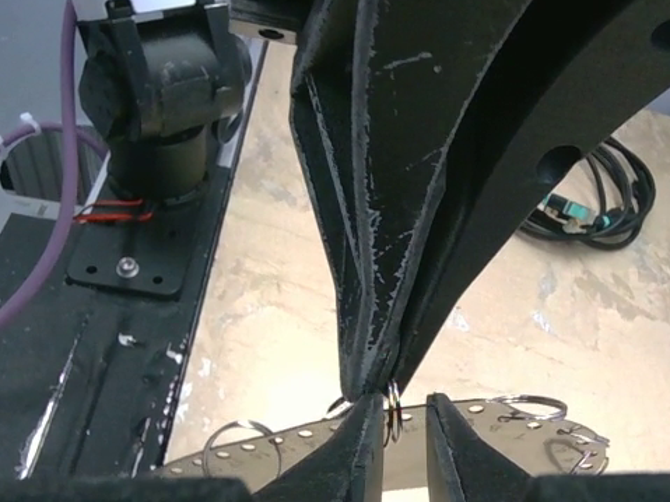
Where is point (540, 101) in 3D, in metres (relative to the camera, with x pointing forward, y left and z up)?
(0.090, -0.031, 0.023)

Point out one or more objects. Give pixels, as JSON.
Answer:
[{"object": "band", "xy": [273, 446]}, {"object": "small ring", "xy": [388, 411]}]

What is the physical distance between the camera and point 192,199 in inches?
17.91

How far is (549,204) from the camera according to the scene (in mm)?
485

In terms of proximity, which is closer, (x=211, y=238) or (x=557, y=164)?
(x=557, y=164)

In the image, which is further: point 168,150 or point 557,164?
point 168,150

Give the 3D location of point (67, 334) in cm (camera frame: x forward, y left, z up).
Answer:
(38.2, 15.7, -5.0)

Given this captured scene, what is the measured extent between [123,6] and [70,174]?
0.306ft

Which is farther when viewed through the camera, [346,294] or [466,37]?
[346,294]

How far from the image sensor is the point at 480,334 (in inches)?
17.13

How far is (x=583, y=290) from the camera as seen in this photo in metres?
0.480

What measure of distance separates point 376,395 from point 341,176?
1.95 inches

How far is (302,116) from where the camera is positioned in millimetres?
154

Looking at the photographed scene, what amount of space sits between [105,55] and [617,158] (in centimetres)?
47.4

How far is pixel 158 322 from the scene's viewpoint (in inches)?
15.72

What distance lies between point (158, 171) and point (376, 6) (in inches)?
14.38

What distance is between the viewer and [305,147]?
0.155 meters

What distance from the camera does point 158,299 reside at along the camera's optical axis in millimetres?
409
